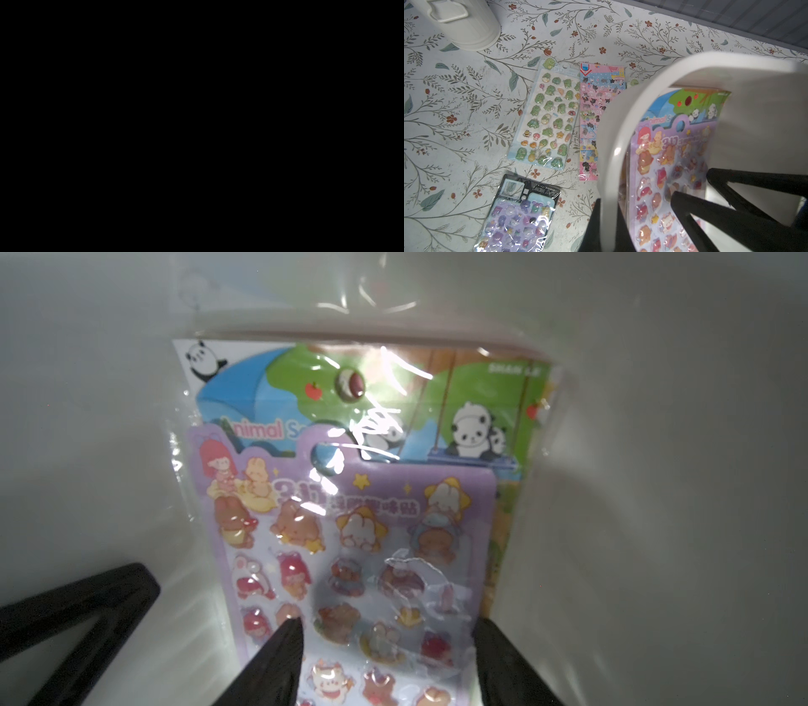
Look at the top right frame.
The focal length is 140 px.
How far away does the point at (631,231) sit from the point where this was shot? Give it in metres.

0.113 m

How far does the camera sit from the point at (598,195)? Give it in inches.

9.7 in

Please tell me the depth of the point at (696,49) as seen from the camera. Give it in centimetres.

35.7 cm

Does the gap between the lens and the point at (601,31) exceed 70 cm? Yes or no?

No

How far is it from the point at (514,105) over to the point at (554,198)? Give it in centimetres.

17.2 cm

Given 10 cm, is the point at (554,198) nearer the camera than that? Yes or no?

No

